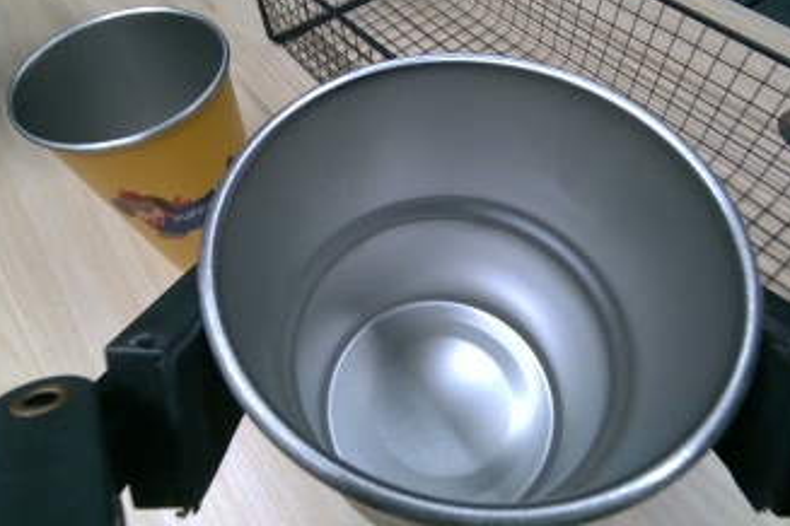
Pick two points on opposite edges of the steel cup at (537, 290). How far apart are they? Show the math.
Physical size: about 7.1 cm
Edge pixels: (201, 290), (759, 290)
Apparent size = 759 - 201 = 558 px
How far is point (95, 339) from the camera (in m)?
0.265
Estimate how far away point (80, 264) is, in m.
0.291
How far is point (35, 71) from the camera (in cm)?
21.4
